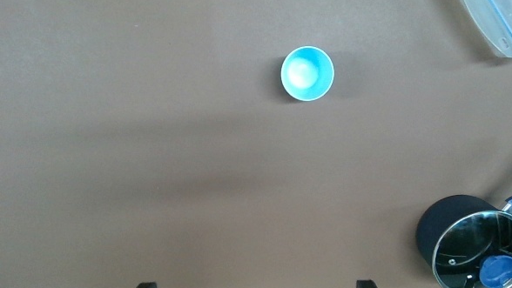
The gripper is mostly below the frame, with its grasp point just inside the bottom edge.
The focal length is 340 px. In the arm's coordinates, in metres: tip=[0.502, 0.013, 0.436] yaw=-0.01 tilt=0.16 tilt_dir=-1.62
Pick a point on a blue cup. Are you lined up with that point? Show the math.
Blue cup: pixel (306, 70)
Where the gripper would land: (273, 129)
Offset right in the image ~ 0.056 m
Offset up in the image ~ 0.099 m
Image right, in the arm's axes = (cos(yaw), sin(yaw)) = (cos(-0.01), sin(-0.01)) = (1.000, -0.010)
Image up, in the arm's axes = (-sin(yaw), cos(yaw)) = (0.010, 1.000)
Move = offset right * image right + offset up * image up = 0.056 * (1.000, -0.010) + 0.099 * (0.010, 1.000) = (0.057, 0.098) m
Target = tip + move = (0.502, 0.013) + (0.057, 0.098) = (0.559, 0.111) m
Distance to move = sqrt(0.057**2 + 0.098**2) = 0.113 m
Lined up (within 0.02 m)? 0.113 >= 0.02, so no
